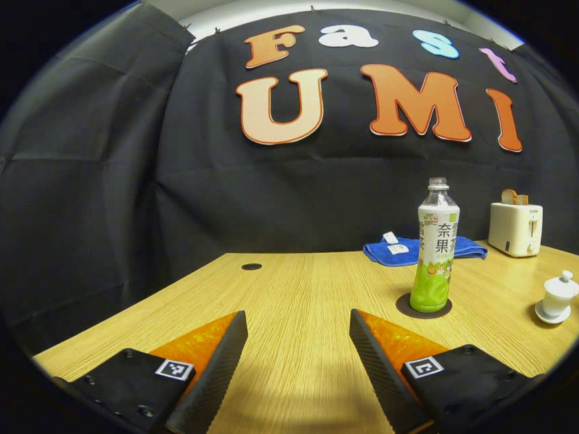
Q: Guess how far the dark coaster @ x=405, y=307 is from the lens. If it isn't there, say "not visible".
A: 27.8 cm.
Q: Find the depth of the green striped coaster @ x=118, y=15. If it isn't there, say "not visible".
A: not visible
